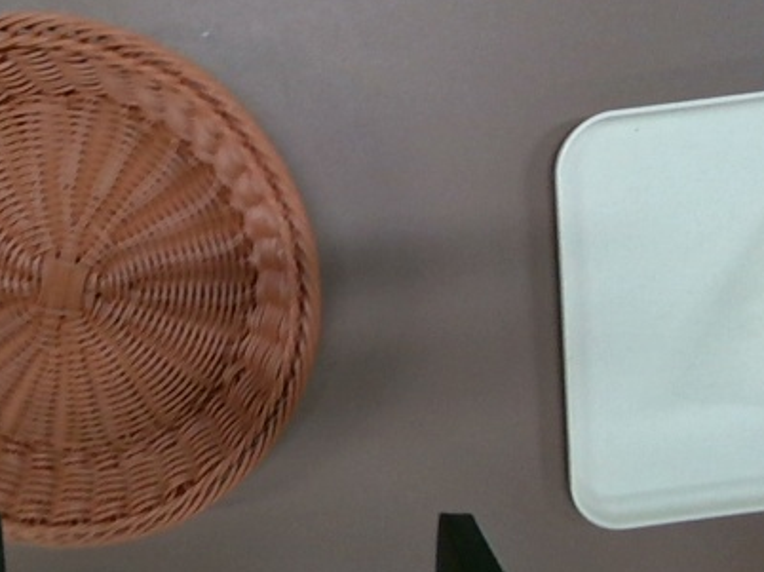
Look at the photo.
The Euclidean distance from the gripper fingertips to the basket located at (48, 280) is 30 centimetres.
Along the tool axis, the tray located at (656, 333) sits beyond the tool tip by 29 centimetres.
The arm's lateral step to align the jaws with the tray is 25 centimetres right.
